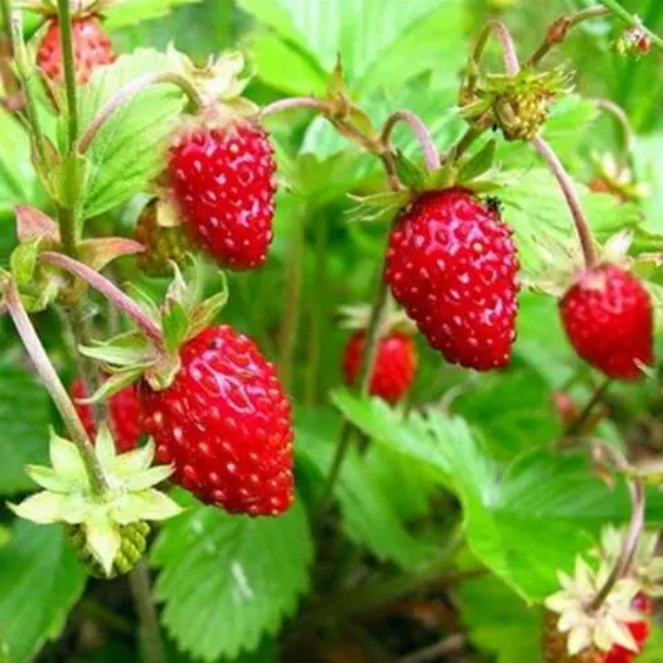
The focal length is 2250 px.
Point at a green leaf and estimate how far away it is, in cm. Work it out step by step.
Pixel: (127, 130)
Edge pixels: (107, 210), (149, 50)
Size in pixels = sqrt((149 - 107)^2 + (210 - 50)^2) = 165 px
Actual size: about 1.6 cm
Depth = focal length * actual size / size in pixels = 2250 * 1.6 / 165 = 21.8 cm
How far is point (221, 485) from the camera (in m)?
0.207
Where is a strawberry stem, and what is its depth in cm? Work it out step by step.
Pixel: (633, 524)
Edge pixels: (597, 609), (620, 452)
Size in pixels = sqrt((620 - 597)^2 + (609 - 452)^2) = 159 px
Actual size: about 1.6 cm
Depth = focal length * actual size / size in pixels = 2250 * 1.6 / 159 = 22.6 cm
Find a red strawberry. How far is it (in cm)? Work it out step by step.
Pixel: (225, 426)
Edge pixels: (192, 339), (258, 514)
Size in pixels = sqrt((258 - 192)^2 + (514 - 339)^2) = 187 px
Actual size: about 1.7 cm
Depth = focal length * actual size / size in pixels = 2250 * 1.7 / 187 = 20.5 cm
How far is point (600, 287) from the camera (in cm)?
23.5
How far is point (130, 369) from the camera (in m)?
0.203
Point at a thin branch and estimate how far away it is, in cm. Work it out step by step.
Pixel: (569, 199)
Edge pixels: (539, 136), (596, 264)
Size in pixels = sqrt((596 - 539)^2 + (264 - 136)^2) = 140 px
Actual size: about 1.4 cm
Depth = focal length * actual size / size in pixels = 2250 * 1.4 / 140 = 22.5 cm
